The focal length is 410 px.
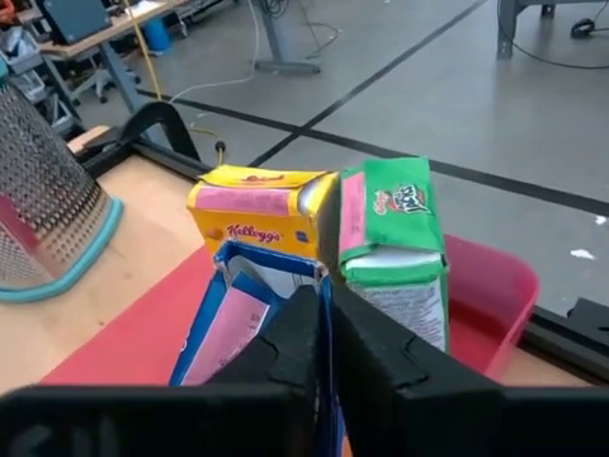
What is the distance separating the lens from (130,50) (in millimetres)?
4097

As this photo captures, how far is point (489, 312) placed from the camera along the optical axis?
250 millimetres

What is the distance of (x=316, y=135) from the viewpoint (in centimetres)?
227.3

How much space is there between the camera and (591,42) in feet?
7.545

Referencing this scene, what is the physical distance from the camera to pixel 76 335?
1.105ft

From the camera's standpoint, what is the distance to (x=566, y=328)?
24.1 centimetres

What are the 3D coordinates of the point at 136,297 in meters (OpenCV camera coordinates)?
(-0.150, 0.062, 0.355)

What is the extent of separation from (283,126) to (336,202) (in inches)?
91.21

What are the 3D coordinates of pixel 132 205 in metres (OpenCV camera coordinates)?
(-0.205, -0.028, 0.476)

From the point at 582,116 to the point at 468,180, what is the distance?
0.629m

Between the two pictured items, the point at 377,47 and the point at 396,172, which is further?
the point at 377,47

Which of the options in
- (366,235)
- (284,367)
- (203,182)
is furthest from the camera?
(203,182)

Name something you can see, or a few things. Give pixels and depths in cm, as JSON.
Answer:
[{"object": "blue carton", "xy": [246, 305], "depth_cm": 11.7}, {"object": "yellow carton", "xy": [258, 208], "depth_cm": 20.0}, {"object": "green carton", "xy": [392, 235], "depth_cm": 16.1}]

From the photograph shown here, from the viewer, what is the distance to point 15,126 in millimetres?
351

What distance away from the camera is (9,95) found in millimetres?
351

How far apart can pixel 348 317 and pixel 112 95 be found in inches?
157.81

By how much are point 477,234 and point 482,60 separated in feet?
4.838

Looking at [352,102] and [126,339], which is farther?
[352,102]
